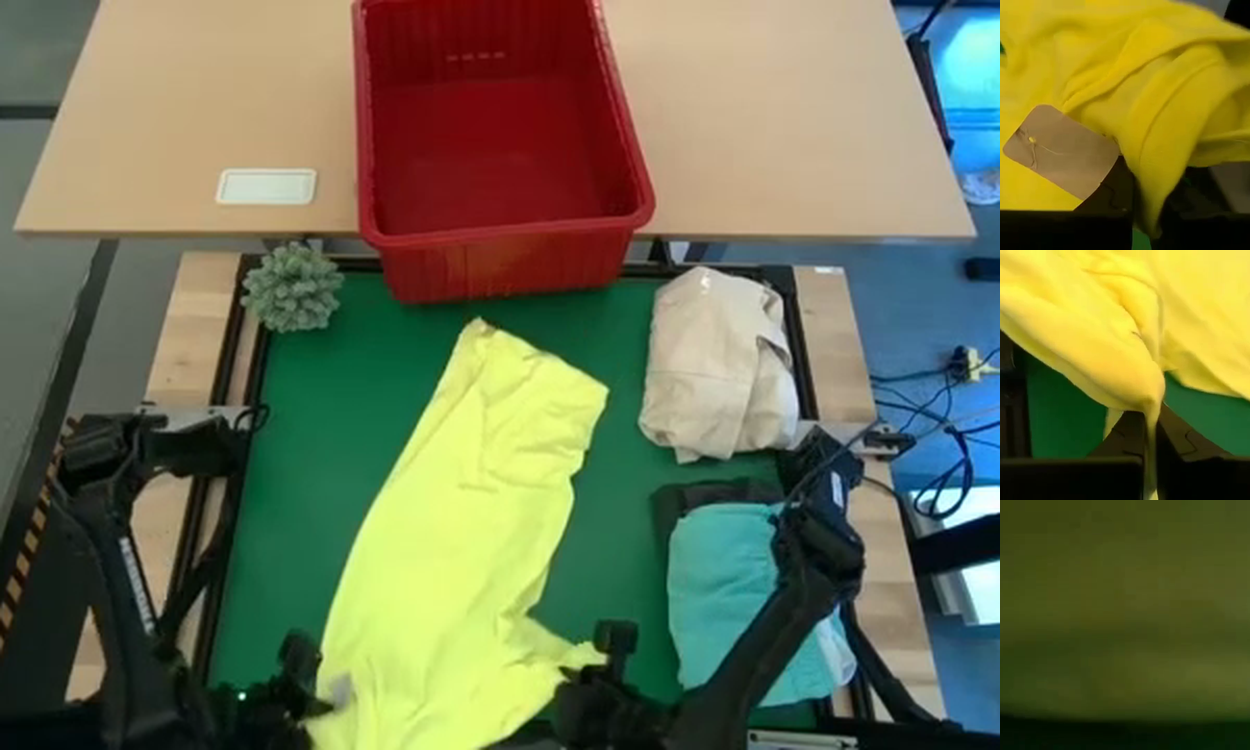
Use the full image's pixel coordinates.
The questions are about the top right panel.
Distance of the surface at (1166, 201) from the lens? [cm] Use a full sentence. The surface at (1166, 201) appears at a camera distance of 6.5 centimetres.
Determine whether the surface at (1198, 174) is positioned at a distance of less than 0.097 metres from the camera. no
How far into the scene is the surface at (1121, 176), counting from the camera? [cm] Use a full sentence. The surface at (1121, 176) has a depth from the camera of 8.0 centimetres.
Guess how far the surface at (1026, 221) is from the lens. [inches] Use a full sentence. From the viewpoint of this photo, the surface at (1026, 221) is 1.3 inches away.
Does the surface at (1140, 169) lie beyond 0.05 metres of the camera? yes
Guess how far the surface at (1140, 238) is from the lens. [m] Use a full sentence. The distance between the lens and the surface at (1140, 238) is 0.225 metres.
